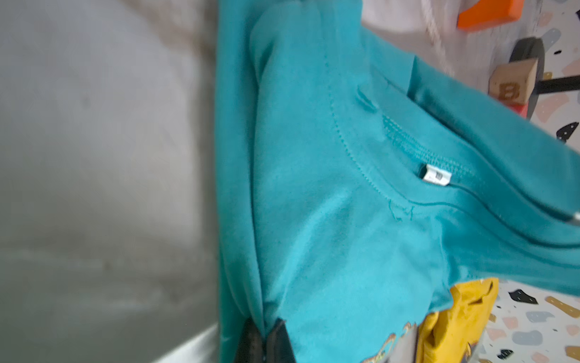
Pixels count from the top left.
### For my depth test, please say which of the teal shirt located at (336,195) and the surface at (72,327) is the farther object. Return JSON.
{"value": "teal shirt located at (336,195)"}

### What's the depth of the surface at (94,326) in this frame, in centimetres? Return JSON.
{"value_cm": 6.0}

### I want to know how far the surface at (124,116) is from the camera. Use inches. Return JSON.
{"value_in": 2.3}

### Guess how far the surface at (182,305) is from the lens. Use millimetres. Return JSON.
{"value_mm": 77}

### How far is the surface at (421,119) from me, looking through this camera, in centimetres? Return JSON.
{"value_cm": 12.5}

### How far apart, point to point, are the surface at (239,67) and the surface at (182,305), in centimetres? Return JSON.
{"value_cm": 7.4}

